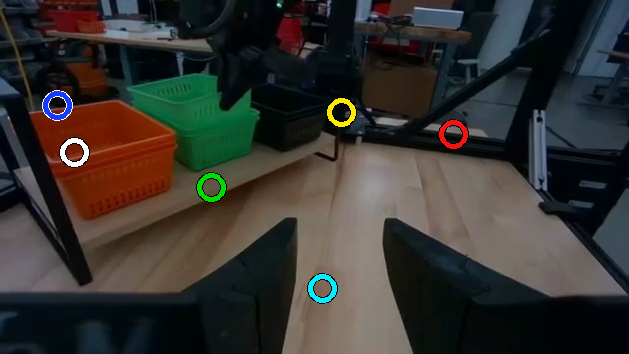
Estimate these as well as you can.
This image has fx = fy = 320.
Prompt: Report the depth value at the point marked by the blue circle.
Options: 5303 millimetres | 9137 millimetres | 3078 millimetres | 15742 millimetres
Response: 3078 millimetres

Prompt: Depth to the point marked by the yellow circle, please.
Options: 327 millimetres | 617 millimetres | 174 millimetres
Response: 617 millimetres

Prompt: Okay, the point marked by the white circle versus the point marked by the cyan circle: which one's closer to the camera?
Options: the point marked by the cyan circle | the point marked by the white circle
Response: the point marked by the cyan circle

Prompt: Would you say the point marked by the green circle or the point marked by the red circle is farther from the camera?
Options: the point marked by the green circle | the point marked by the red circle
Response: the point marked by the red circle

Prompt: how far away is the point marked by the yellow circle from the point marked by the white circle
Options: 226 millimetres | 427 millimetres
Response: 427 millimetres

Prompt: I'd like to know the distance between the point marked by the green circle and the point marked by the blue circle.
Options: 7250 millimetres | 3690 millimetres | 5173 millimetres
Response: 3690 millimetres

